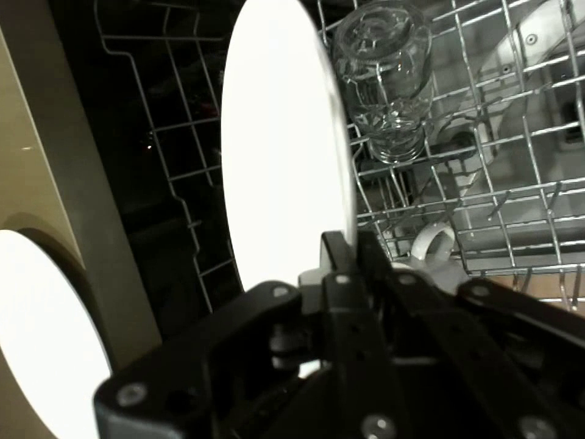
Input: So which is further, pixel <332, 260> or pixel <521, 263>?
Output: Pixel <521, 263>
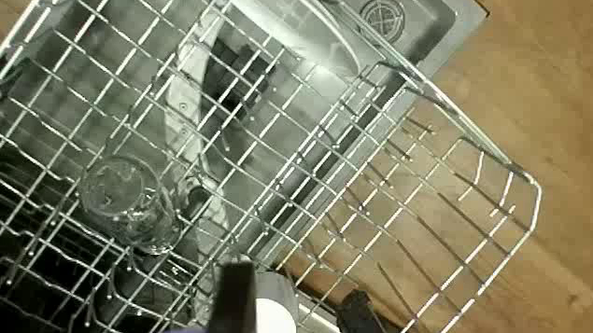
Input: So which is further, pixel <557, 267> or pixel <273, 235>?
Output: Pixel <557, 267>
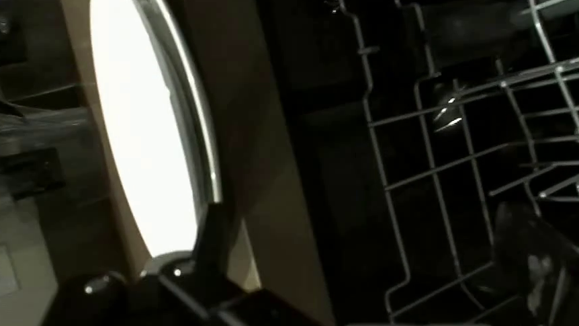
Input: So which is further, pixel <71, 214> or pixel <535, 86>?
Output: Pixel <71, 214>
